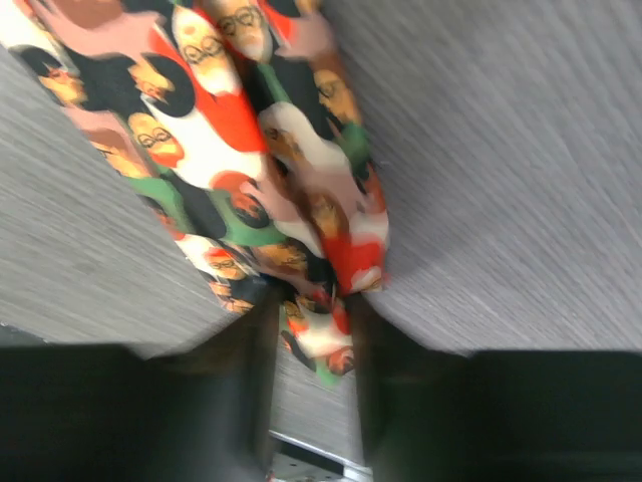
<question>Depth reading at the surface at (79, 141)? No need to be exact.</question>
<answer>11 cm.</answer>
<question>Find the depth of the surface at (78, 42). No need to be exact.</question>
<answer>8 cm.</answer>
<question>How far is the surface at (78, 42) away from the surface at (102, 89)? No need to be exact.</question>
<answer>1 cm.</answer>
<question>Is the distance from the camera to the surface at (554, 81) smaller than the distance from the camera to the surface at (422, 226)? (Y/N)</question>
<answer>Y.</answer>
